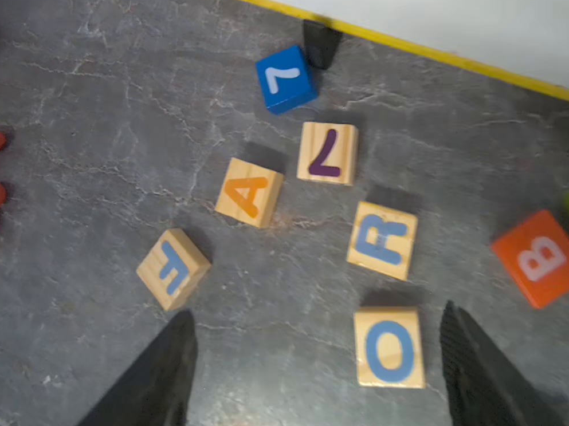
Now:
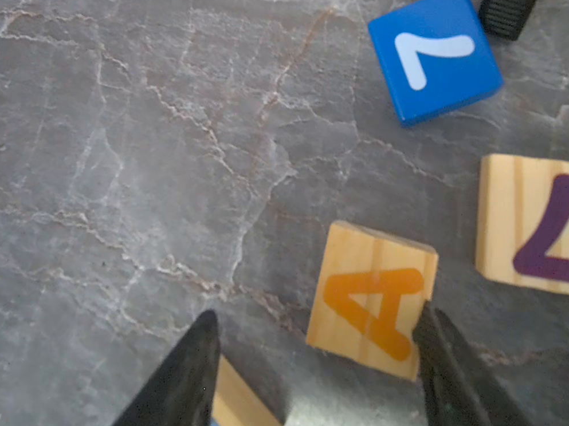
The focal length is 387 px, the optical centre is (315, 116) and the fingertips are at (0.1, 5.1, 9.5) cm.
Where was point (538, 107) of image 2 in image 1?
[337, 102]
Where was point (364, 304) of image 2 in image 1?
[241, 192]
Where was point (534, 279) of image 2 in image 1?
[316, 176]
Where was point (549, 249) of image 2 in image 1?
[322, 162]
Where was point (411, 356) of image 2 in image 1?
[258, 215]
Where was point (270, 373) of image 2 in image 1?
[206, 239]
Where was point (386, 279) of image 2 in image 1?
[252, 181]
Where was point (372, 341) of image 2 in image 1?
[242, 209]
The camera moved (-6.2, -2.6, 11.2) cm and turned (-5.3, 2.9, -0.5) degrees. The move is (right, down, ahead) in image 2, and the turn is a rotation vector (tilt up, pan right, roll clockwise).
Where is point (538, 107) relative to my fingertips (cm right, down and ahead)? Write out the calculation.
In image 1: (337, 102)
Lens distortion: small
Corrected for the turn = (337, 102) rotated by (5.3, -2.9, 0.5) degrees = (318, 66)
Shift in x = 318 - 538 = -220 px
Pixels from centre = 318 - 315 = 3 px
Depth = (focal length * move right - pixels from centre * move ahead) / shift = (387 * (-6.2) - 3 * 11.2) / (-220) = (-2399.4 - 33.6) / (-220) = -2433 / (-220) = 11.1 cm
Right of the camera = (x - centre x) * depth / focal length = (538 - 315) * 11.1 / 387 = 6.4 cm
Down from the camera = (y - centre y) * depth / focal length = (107 - 116) * 11.1 / 387 = -0.3 cm
Offset = (right, down, depth) - fingertips = (6.4, -0.3, 11.1) - (0.1, 5.1, 9.5) = (6.3, -5.4, 1.6) cm
Between the fingers? no
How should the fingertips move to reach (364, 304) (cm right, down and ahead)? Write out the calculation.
In image 1: (241, 192)
Lens distortion: small
Corrected for the turn = (241, 192) rotated by (5.3, -2.9, 0.5) degrees = (221, 155)
Shift in y = 155 - 304 = -149 px
Pixels from centre = 155 - 116 = 39 px
Depth = (focal length * move down - pixels from centre * move ahead) / shift = (387 * (-2.6) - 39 * 11.2) / (-149) = (-1006.2 - 436.8) / (-149) = -1443 / (-149) = 9.7 cm
Right of the camera: about 1.2 cm
Down from the camera: about 4.4 cm
Offset = (right, down, depth) - fingertips = (1.2, 4.4, 9.7) - (0.1, 5.1, 9.5) = (1.1, -0.7, 0.2) cm
Between the fingers? yes
